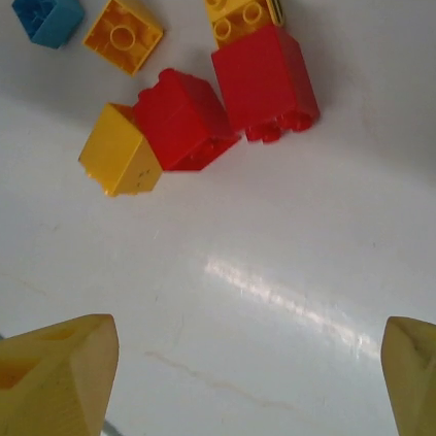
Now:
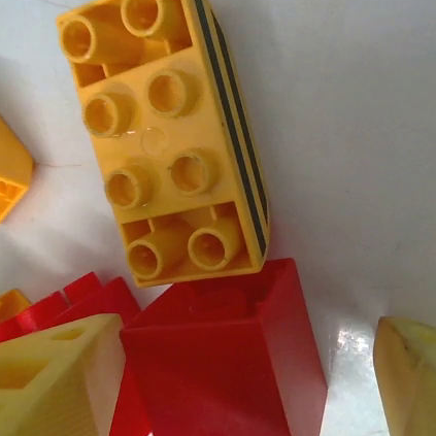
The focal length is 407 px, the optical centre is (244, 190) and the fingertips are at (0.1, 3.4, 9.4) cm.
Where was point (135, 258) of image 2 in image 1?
[218, 30]
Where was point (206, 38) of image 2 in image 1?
out of view
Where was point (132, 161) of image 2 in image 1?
out of view
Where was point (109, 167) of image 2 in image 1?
out of view
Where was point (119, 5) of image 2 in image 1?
out of view
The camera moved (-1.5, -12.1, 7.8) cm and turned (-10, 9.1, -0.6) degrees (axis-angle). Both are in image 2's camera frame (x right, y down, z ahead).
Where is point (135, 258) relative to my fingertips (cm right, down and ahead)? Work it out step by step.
Match in image 1: (218, 30)
Lens distortion: small
Corrected for the turn = (218, 30) rotated by (10, -9.1, 0.6) degrees = (148, -65)
Shift in y = -65 - 258 = -323 px
Pixels from centre = -65 - 190 = -255 px
Depth = (focal length × move down - pixels from centre × move ahead) / shift = (407 × (-12.1) - (-255) × 7.8) / (-323) = (-4924.7 - (-1989)) / (-323) = -2935.7 / (-323) = 9.1 cm
Right of the camera = (x - centre x) × depth / focal length = (135 - 244) × 9.1 / 407 = -2.4 cm
Down from the camera = (y - centre y) × depth / focal length = (258 - 190) × 9.1 / 407 = 1.5 cm
Offset = (right, down, depth) - fingertips = (-2.4, 1.5, 9.1) - (0.1, 3.4, 9.4) = (-2.5, -1.9, -0.3) cm
Between the fingers? maybe
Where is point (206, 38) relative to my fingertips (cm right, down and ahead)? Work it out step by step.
Match in image 1: out of view, so can't triangulate
Depth by eye ≈ 8.2 cm
Right of the camera = (x - centre x) × depth / focal length = (206 - 244) × 8.2 / 407 = -0.8 cm
Down from the camera = (y - centre y) × depth / focal length = (38 - 190) × 8.2 / 407 = -3.1 cm
Offset = (right, down, depth) - fingertips = (-0.8, -3.1, 8.2) - (0.1, 3.4, 9.4) = (-0.9, -6.5, -1.2) cm
Between the fingers? no
